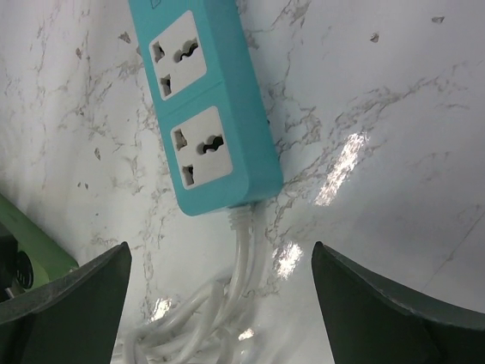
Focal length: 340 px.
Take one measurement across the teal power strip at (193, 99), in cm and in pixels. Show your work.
Real span ≈ 5.6 cm
Endpoints: (155, 109), (256, 85)
Span in pixels = √((256 − 155)² + (109 − 85)²) = 104 px
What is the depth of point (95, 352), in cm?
11.0
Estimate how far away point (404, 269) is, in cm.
14.4
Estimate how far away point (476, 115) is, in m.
0.12
